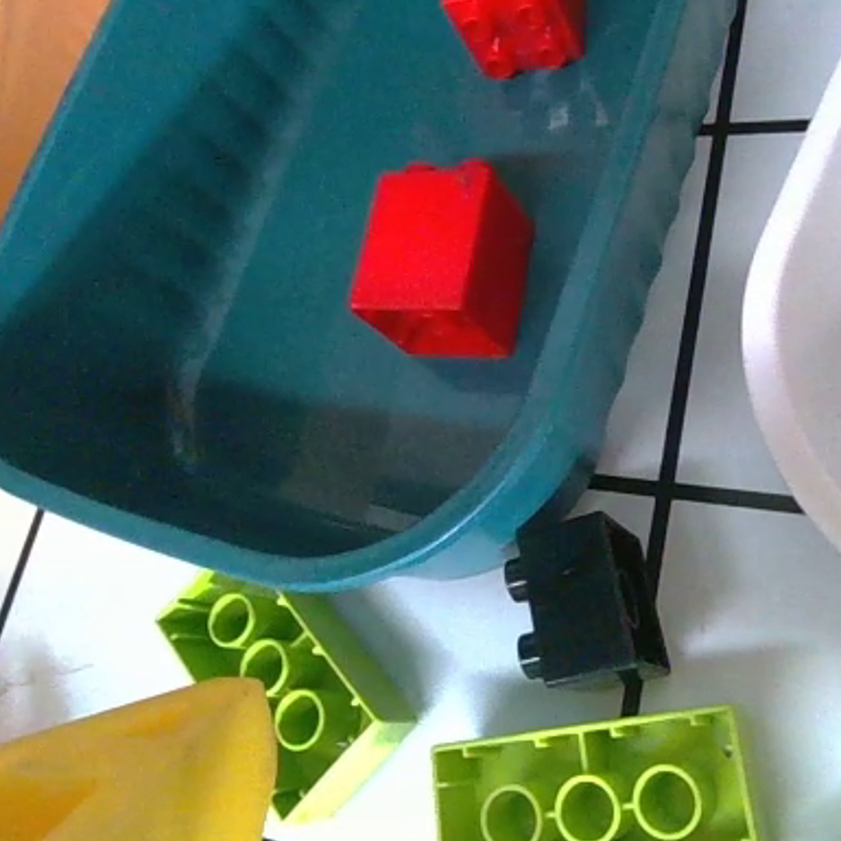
Q: If the image is covered over from the top downward, is the black brick at pixel [588, 597] hidden before the upturned green brick at pixel [599, 809]?
A: yes
Q: Sliding the black brick at pixel [588, 597] straight sideways out of the frame, which way is the shorter trip, right or left?
A: right
